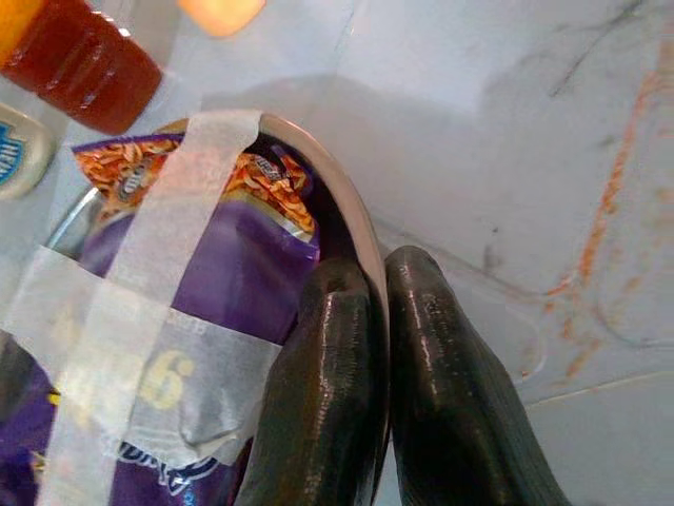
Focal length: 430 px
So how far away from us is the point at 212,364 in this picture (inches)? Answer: 4.1 inches
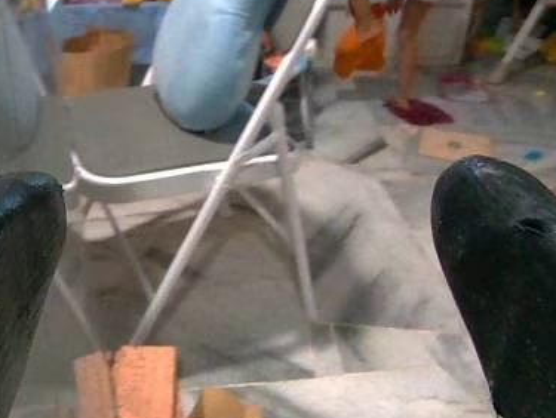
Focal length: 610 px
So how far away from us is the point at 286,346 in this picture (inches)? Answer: 46.6 inches
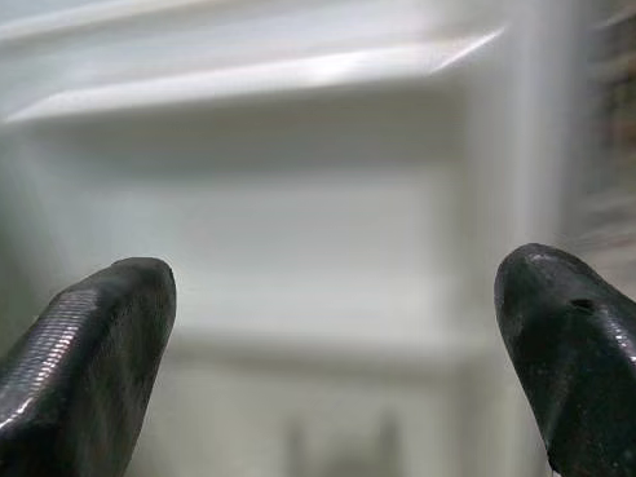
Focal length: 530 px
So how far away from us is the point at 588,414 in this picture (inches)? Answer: 2.8 inches
